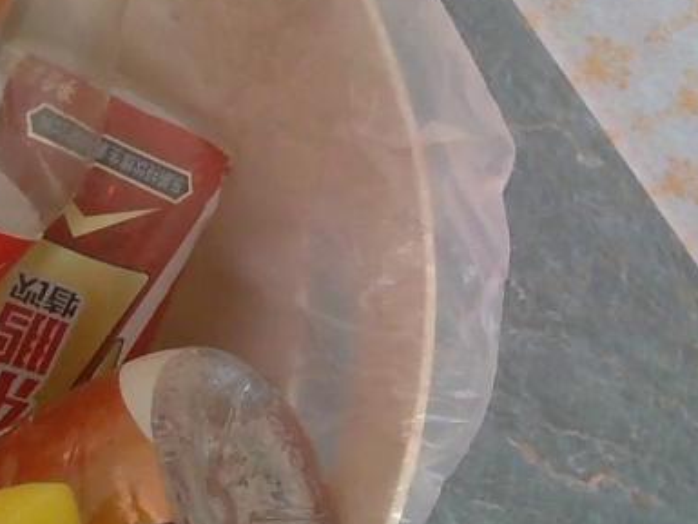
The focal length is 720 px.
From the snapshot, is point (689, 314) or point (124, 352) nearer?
point (124, 352)

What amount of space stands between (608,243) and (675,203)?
113 mm

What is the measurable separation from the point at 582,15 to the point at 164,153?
22.18 inches

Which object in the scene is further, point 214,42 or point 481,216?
point 214,42

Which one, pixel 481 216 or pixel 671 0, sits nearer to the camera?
pixel 481 216

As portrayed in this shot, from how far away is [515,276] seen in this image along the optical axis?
57.5 cm

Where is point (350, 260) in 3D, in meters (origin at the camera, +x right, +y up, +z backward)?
(0.001, 0.001, -0.167)

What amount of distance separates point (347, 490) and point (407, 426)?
18mm

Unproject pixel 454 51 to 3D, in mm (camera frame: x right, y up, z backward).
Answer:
(25, 50, -165)

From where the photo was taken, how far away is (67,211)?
6.44 inches

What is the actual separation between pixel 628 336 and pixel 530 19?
12.36 inches

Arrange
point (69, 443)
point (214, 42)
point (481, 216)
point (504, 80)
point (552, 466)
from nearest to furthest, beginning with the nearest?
point (69, 443), point (481, 216), point (214, 42), point (552, 466), point (504, 80)

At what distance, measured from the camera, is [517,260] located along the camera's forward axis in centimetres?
58.1

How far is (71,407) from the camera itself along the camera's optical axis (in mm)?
129

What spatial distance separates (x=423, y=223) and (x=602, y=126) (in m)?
0.60

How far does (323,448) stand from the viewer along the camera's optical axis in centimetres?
15.4

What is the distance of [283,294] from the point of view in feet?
0.60

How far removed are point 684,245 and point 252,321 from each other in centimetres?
64.6

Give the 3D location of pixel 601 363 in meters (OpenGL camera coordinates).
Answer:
(0.219, -0.088, -0.605)

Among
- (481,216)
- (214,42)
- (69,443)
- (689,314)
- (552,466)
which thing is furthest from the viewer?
(689,314)

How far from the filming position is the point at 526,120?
0.62 m

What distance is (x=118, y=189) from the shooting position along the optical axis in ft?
0.55

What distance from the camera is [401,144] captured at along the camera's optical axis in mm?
157
